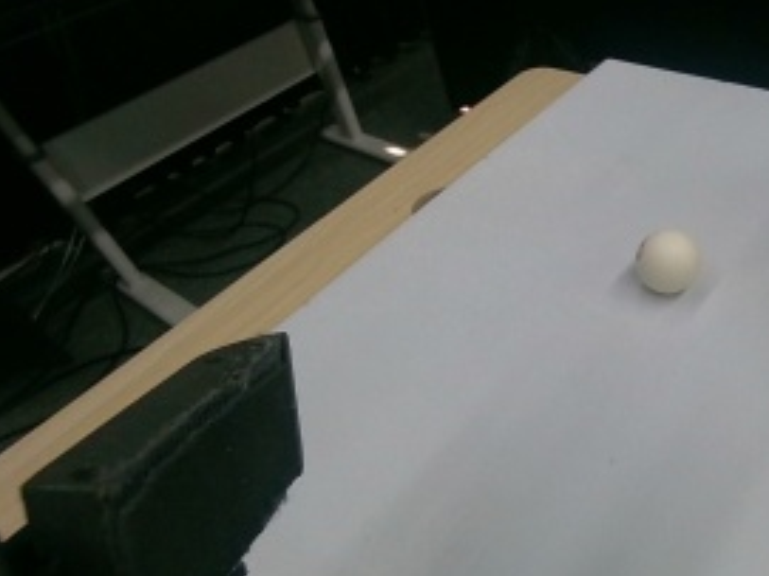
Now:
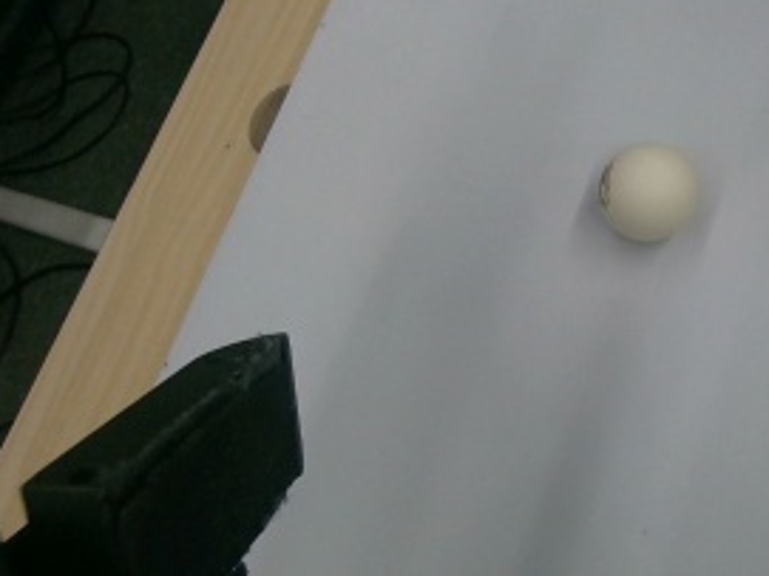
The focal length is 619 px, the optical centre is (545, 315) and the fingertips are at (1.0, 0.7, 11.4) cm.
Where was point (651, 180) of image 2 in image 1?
[671, 246]
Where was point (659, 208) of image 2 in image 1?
[676, 267]
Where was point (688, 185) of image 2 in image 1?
[696, 259]
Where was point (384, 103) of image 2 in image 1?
[507, 202]
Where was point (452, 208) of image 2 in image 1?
[532, 259]
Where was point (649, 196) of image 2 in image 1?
[669, 256]
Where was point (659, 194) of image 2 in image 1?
[676, 257]
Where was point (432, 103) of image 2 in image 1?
[538, 207]
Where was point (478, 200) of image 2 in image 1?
[552, 257]
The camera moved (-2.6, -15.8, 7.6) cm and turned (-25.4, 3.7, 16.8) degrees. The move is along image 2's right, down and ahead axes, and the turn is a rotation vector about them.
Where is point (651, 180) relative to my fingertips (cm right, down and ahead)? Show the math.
Same point in image 1: (671, 246)
Lens distortion: small
With the camera's turn undone = (671, 246) rotated by (25.4, -3.7, -16.8) degrees = (574, -98)
Parallax in y = -98 − 180 = -278 px
Pixels from centre = -98 − 315 = -413 px
Depth = (focal length × move down − pixels from centre × move ahead) / parallax = (619 × (-15.8) − (-413) × 7.6) / (-278) = (-9780.2 − (-3138.8)) / (-278) = -6641.4 / (-278) = 23.9 cm
Right of the camera = (x − centre x) × depth / focal length = (651 − 545) × 23.9 / 619 = 4.1 cm
Down from the camera = (y − centre y) × depth / focal length = (180 − 315) × 23.9 / 619 = -5.2 cm
From the fingertips = (right, down, depth) − fingertips = (4.1, -5.2, 23.9) − (1.0, 0.7, 11.4) = (3.1, -5.9, 12.5) cm
Would closing now pinch that exact spot? no
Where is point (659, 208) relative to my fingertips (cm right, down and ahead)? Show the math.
Same point in image 1: (676, 267)
Lens distortion: small
With the camera's turn undone = (676, 267) rotated by (25.4, -3.7, -16.8) degrees = (585, -72)
Parallax in y = -72 − 208 = -280 px
Pixels from centre = -72 − 315 = -387 px
Depth = (focal length × move down − pixels from centre × move ahead) / parallax = (619 × (-15.8) − (-387) × 7.6) / (-280) = (-9780.2 − (-2941.2)) / (-280) = -6839 / (-280) = 24.4 cm
Right of the camera = (x − centre x) × depth / focal length = (659 − 545) × 24.4 / 619 = 4.5 cm
Down from the camera = (y − centre y) × depth / focal length = (208 − 315) × 24.4 / 619 = -4.2 cm
From the fingertips = (right, down, depth) − fingertips = (4.5, -4.2, 24.4) − (1.0, 0.7, 11.4) = (3.5, -4.9, 13.0) cm
Would closing now pinch that exact spot? no
